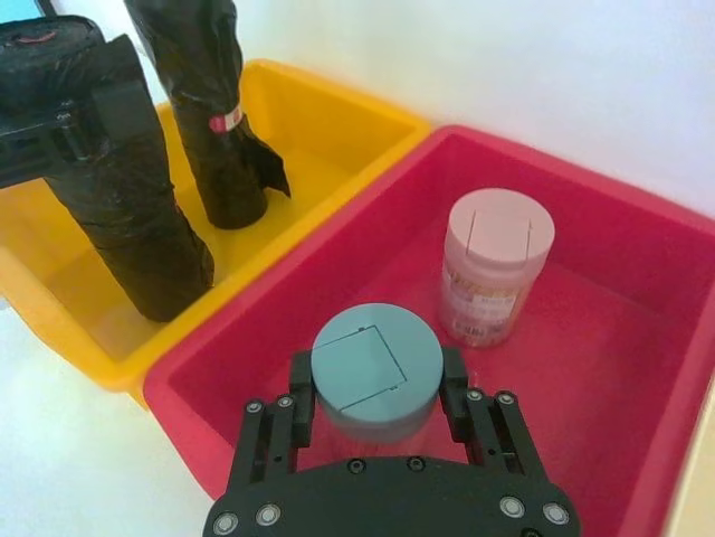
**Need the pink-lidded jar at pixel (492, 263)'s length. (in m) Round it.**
Maybe 0.09 meters.

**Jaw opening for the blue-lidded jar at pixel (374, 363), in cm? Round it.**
I'd put it at 5 centimeters.

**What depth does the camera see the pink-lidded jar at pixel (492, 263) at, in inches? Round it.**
It's roughly 8 inches from the lens.

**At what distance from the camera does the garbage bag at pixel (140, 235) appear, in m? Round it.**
Maybe 0.21 meters.

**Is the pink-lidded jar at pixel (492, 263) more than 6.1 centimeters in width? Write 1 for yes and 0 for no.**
0

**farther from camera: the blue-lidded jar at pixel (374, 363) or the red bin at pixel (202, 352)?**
The farther one is the red bin.

